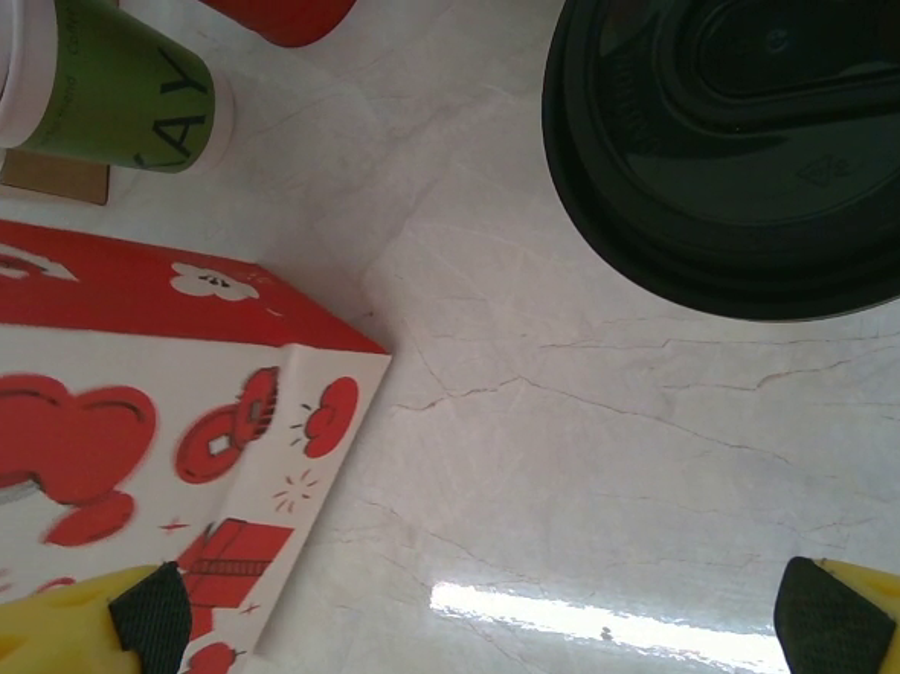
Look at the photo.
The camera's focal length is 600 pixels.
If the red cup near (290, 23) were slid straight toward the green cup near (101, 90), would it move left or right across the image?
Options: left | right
left
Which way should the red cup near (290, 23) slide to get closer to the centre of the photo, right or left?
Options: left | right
right
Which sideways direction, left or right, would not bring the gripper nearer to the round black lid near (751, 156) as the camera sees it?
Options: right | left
left
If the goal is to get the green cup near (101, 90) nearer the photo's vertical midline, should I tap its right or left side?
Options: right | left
left
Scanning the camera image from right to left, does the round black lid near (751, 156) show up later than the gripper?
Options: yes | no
no
